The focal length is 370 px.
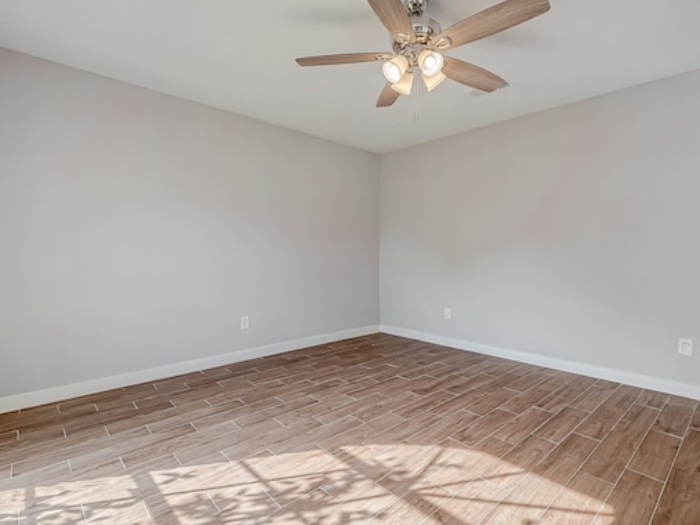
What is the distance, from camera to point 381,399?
2.84m

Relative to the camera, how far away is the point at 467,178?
164 inches

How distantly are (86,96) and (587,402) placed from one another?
4.44 metres

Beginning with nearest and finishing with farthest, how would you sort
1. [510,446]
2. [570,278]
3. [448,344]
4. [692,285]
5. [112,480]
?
[112,480] < [510,446] < [692,285] < [570,278] < [448,344]

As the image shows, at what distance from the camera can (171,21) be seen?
2180mm

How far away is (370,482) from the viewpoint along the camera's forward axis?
6.00 feet

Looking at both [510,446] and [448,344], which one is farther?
[448,344]

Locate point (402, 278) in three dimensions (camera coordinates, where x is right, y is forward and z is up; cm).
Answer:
(69, 487, -20)

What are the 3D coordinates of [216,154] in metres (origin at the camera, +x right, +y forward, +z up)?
(-1.28, 3.52, 1.04)

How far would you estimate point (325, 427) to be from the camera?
7.85ft

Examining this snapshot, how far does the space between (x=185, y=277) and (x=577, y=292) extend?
11.7 ft

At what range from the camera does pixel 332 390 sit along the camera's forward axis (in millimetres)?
3017

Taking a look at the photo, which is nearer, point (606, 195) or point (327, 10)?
point (327, 10)

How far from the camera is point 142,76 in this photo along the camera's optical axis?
113 inches

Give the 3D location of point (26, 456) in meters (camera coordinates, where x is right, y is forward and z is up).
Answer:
(-1.77, 2.04, -1.06)

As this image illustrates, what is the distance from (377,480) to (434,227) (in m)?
3.17

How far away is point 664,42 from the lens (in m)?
2.37

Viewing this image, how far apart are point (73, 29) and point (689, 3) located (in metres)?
3.59

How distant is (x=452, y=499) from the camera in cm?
172

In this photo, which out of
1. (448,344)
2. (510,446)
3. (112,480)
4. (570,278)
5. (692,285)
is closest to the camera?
(112,480)

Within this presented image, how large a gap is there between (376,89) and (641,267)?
262 centimetres

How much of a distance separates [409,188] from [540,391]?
2764mm

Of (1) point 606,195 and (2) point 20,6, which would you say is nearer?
(2) point 20,6
